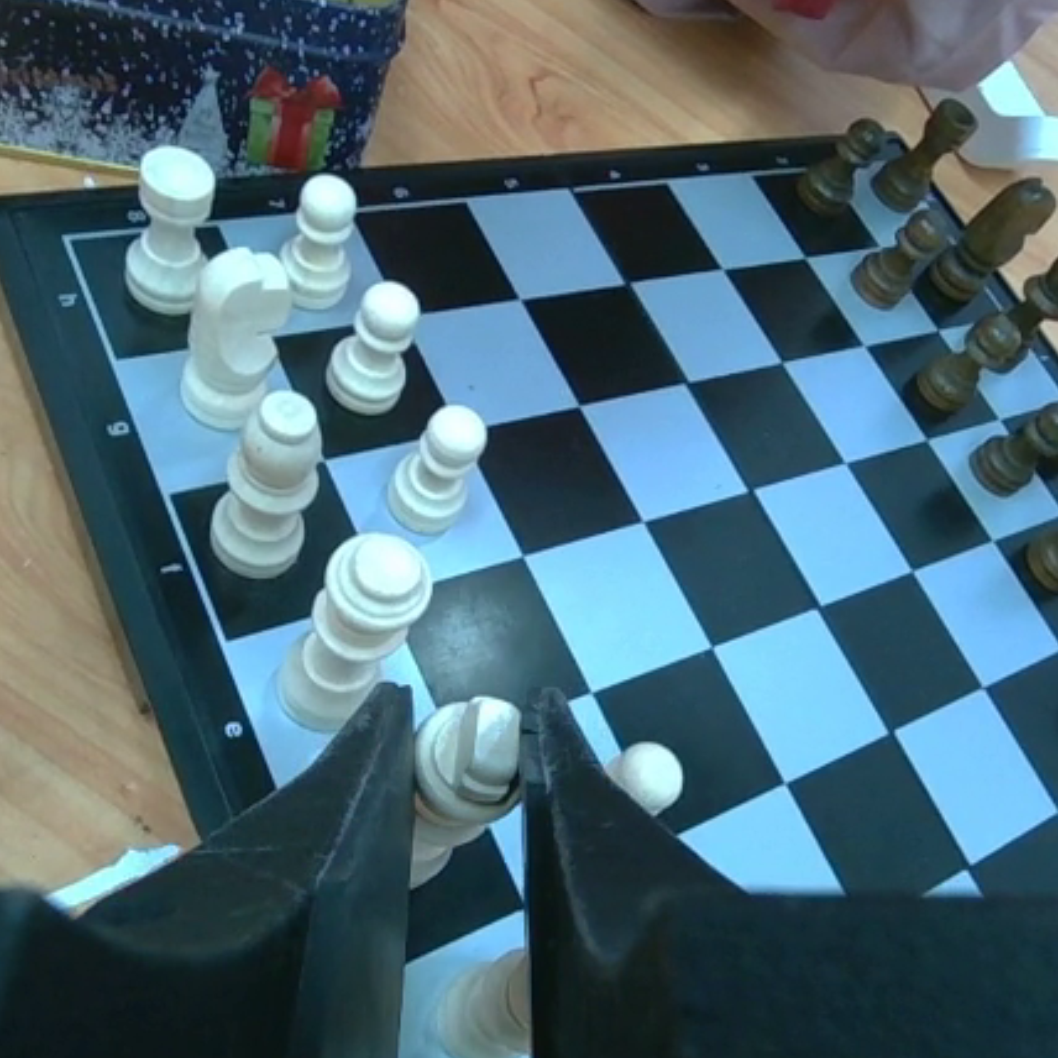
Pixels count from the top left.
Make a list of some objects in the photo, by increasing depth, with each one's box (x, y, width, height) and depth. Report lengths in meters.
brown chess piece: [850, 210, 99, 99]; 0.295 m
brown chess piece: [927, 178, 129, 126]; 0.298 m
brown chess piece: [796, 119, 91, 96]; 0.306 m
brown chess piece: [870, 99, 106, 114]; 0.320 m

